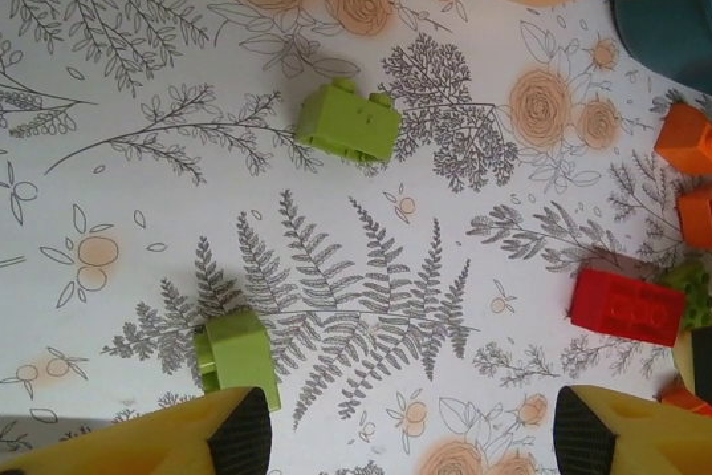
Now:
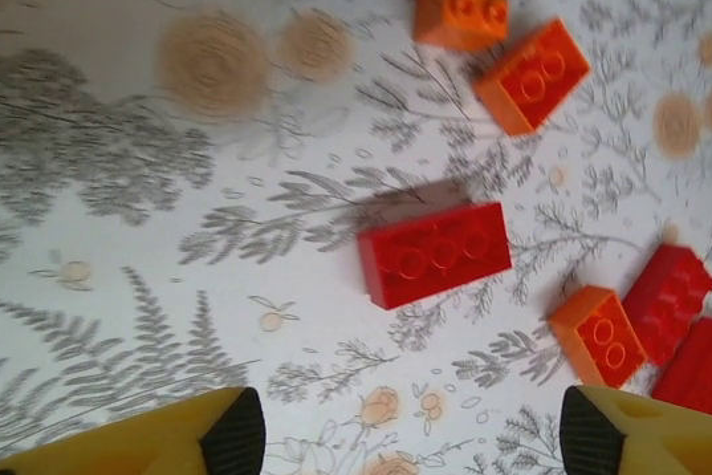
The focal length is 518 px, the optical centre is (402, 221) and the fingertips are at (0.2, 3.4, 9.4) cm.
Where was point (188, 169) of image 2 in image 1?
[499, 169]
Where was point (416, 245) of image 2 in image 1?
[627, 297]
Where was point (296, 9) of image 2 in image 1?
[598, 94]
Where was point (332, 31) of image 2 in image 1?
[612, 118]
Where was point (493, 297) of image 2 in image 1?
[631, 362]
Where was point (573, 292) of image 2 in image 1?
[680, 387]
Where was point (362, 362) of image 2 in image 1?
[537, 368]
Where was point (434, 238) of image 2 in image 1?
[638, 298]
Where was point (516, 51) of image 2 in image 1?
out of view
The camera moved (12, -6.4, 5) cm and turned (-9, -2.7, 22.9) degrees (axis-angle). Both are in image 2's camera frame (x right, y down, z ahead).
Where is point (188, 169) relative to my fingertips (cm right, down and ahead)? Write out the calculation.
Match in image 1: (499, 169)
Lens distortion: small
Without the rotation = (499, 169) rotated by (9, 2.7, -22.9) degrees = (482, 45)
Disparity in x = 482 - 188 = 294 px
Pixels from centre = 482 - 402 = 80 px
Depth = (focal length × move right - pixels from centre × move ahead) / disparity = (518 × 12 - 80 × 5) / 294 = (6216 - 400) / 294 = 5816 / 294 = 19.8 cm
Right of the camera = (x - centre x) × depth / focal length = (188 - 402) × 19.8 / 518 = -8.2 cm
Down from the camera = (y - centre y) × depth / focal length = (169 - 221) × 19.8 / 518 = -2.0 cm
From the fingertips = (right, down, depth) - fingertips = (-8.2, -2.0, 19.8) - (0.2, 3.4, 9.4) = (-8.4, -5.4, 10.4) cm
Between the fingers? no
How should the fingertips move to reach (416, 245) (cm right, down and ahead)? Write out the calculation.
Match in image 1: (627, 297)
Lens distortion: small
Without the rotation = (627, 297) rotated by (9, 2.7, -22.9) degrees = (653, 117)
Disparity in x = 653 - 416 = 237 px
Pixels from centre = 653 - 402 = 251 px
Depth = (focal length × move right - pixels from centre × move ahead) / disparity = (518 × 12 - 251 × 5) / 237 = (6216 - 1255) / 237 = 4961 / 237 = 20.9 cm
Right of the camera = (x - centre x) × depth / focal length = (416 - 402) × 20.9 / 518 = 0.6 cm
Down from the camera = (y - centre y) × depth / focal length = (245 - 221) × 20.9 / 518 = 1.0 cm
From the fingertips = (right, down, depth) - fingertips = (0.6, 1.0, 20.9) - (0.2, 3.4, 9.4) = (0.4, -2.4, 11.5) cm
Between the fingers? no
